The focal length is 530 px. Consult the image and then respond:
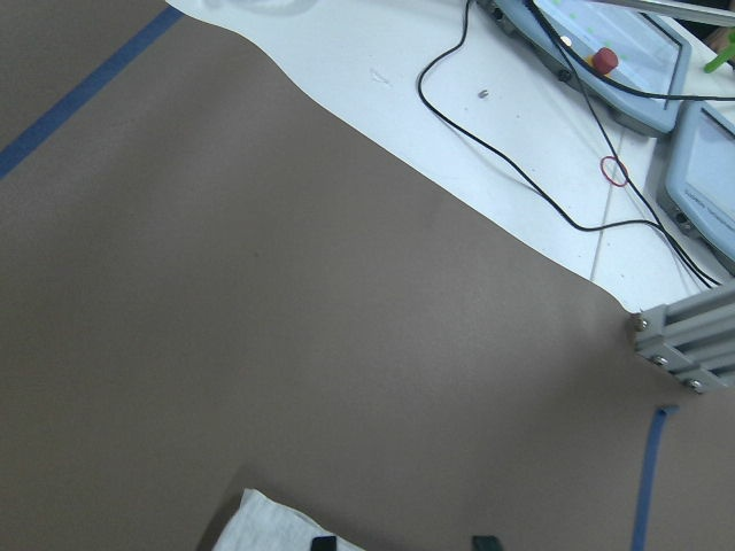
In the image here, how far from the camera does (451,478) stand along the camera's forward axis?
28.0 cm

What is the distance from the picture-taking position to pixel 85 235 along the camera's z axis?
0.251m

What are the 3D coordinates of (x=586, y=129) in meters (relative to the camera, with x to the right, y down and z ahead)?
(0.257, -0.177, 0.630)

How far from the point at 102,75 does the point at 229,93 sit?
0.067 metres

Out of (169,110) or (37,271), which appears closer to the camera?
(37,271)

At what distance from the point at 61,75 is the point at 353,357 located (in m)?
0.212

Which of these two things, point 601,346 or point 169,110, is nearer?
point 169,110

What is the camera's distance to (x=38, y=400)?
0.219 m

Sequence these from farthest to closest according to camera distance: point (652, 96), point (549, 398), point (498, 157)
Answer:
point (652, 96)
point (498, 157)
point (549, 398)

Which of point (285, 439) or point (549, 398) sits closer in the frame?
point (285, 439)

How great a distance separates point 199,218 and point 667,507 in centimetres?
32.8

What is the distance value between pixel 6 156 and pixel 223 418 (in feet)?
0.525

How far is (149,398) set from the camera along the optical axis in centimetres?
23.6

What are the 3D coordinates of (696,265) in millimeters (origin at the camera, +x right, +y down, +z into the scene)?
(375, -15, 609)

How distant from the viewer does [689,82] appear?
2.533ft

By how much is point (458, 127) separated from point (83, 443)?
43.9cm

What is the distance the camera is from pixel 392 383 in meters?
0.286

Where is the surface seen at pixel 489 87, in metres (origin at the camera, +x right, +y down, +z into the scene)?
(0.134, -0.210, 0.587)

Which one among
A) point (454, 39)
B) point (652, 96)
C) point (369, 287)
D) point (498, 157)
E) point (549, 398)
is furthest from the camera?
point (652, 96)

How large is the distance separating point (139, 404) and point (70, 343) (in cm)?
4.0

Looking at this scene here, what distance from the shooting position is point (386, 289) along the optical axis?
1.008ft

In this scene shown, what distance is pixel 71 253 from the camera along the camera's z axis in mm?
246

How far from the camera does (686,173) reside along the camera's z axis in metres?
0.620
